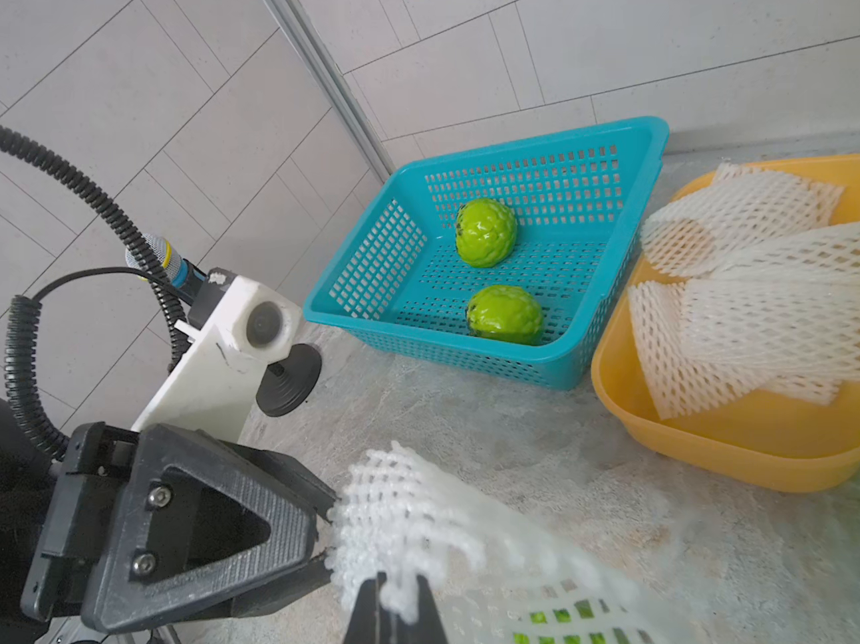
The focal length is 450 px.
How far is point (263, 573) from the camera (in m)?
0.124
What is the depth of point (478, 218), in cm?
52.5
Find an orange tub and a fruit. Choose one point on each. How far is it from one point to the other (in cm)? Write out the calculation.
Orange tub: pixel (775, 441), depth ≈ 31.0 cm
Fruit: pixel (487, 220), depth ≈ 52.3 cm
Offset across the image ≈ 25.1 cm
Depth offset = 52.3 - 31.0 = 21.3 cm
Straight-line distance = √(offset across the image² + depth offset²) = √(25.1² + 21.3²) = 32.9 cm
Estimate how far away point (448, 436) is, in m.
0.466
